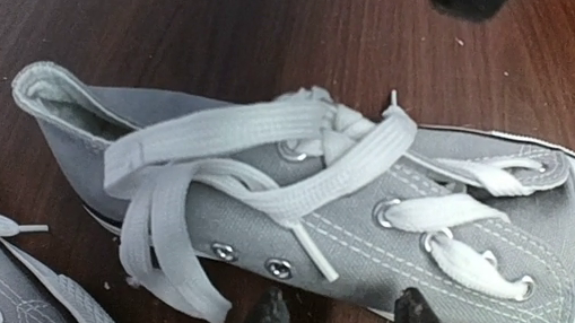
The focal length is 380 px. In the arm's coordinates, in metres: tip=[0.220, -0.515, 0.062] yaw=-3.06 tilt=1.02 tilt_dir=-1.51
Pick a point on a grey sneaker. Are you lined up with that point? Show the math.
Grey sneaker: pixel (350, 211)
Going straight down, the gripper lands at: (340, 307)
Error right in the image ~ 0.002 m
Error up in the image ~ 0.025 m
Image right, in the arm's axes = (cos(yaw), sin(yaw)) = (cos(-3.06), sin(-3.06)) = (-0.997, -0.082)
Image up, in the arm's axes = (-sin(yaw), cos(yaw)) = (0.082, -0.997)
Move = error right * image right + error up * image up = 0.002 * (-0.997, -0.082) + 0.025 * (0.082, -0.997) = (0.000, -0.025) m
Target = tip + move = (0.220, -0.515) + (0.000, -0.025) = (0.220, -0.540) m
Distance to move = sqrt(0.000**2 + (-0.025)**2) = 0.025 m
Lined up (within 0.02 m)? 0.025 >= 0.02, so no
